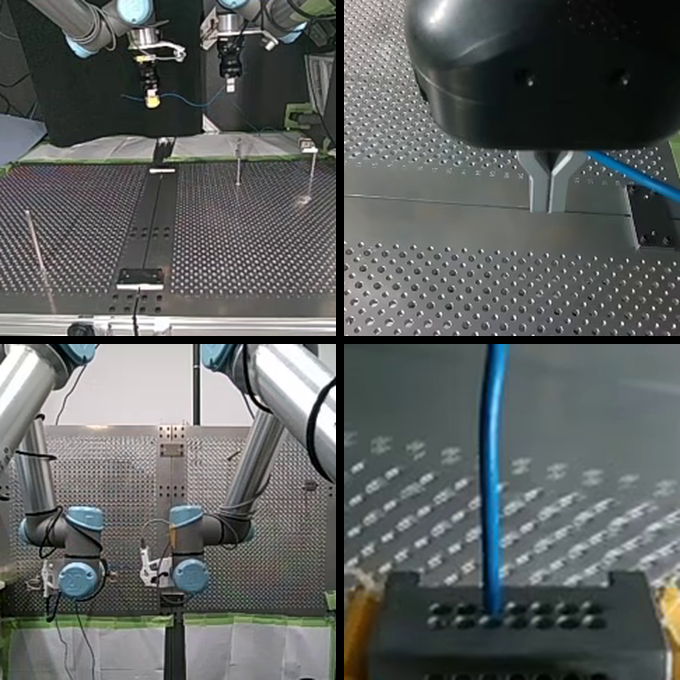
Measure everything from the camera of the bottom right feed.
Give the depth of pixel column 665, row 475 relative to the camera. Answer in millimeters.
447 mm
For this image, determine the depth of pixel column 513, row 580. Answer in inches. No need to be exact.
19 in
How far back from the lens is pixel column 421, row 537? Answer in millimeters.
473 mm
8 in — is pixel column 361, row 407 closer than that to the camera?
nope
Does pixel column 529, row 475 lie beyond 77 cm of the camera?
nope
